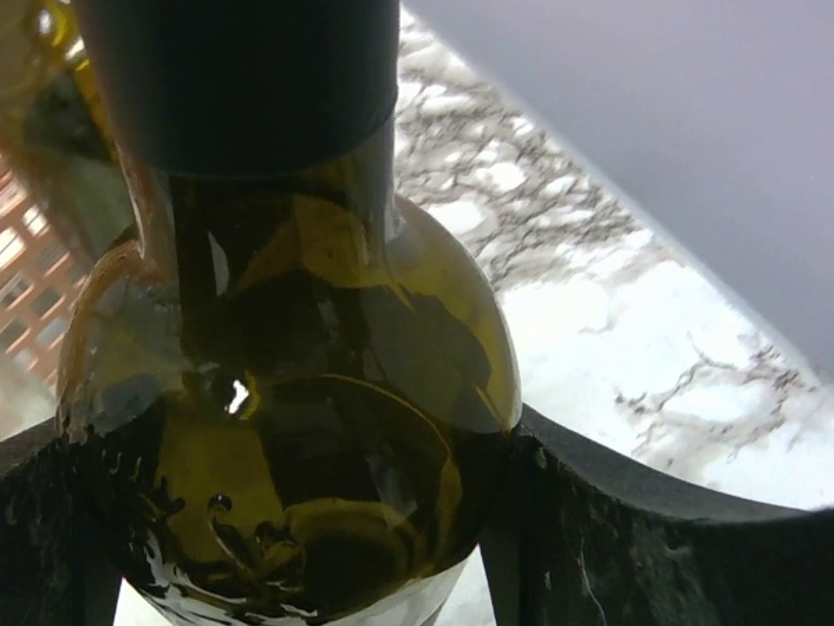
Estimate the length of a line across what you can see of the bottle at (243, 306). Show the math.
Real span ≈ 6.8 cm
Edges: (76, 306), (496, 306)
Span in pixels = 496 - 76 = 420 px
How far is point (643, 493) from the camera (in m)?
0.07
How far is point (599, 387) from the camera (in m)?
0.29
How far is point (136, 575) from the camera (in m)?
0.09
